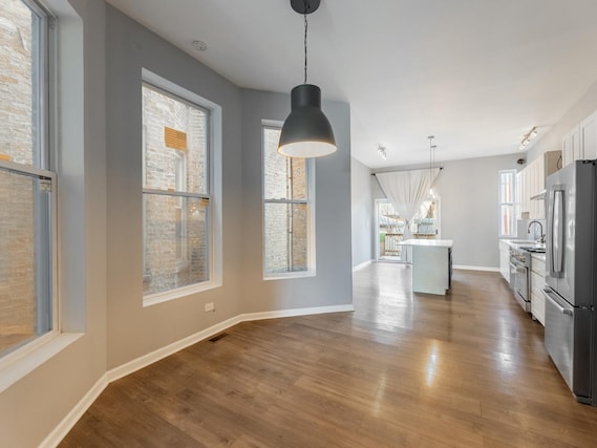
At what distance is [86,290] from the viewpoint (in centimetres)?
186

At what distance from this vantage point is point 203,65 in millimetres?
2961

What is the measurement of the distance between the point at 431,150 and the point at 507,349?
4.89 metres

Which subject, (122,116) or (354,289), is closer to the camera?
(122,116)

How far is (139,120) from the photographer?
92.8 inches

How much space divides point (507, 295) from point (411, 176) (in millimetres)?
4027

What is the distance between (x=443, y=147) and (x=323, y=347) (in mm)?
5490

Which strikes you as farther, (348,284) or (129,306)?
(348,284)

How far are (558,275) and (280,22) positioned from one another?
316 cm

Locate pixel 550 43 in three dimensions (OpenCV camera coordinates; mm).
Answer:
(2362, -1696, 2556)

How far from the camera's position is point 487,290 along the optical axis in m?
5.14

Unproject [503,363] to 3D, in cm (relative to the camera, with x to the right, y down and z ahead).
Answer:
(188, 128, 250)

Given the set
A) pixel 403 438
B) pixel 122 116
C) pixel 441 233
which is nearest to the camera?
pixel 403 438

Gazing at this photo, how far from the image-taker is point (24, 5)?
5.31 feet

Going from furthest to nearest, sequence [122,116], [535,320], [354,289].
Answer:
[354,289], [535,320], [122,116]

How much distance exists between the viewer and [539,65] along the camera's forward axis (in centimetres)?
294

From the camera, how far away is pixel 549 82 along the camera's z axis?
129 inches

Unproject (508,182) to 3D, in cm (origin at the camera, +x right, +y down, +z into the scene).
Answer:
(531, -107, 688)

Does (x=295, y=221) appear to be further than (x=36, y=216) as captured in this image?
Yes

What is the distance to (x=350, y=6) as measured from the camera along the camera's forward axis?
2.14 metres

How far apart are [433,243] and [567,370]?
3.01 metres

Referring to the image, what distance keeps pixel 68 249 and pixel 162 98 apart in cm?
173

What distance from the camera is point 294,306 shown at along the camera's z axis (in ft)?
12.3
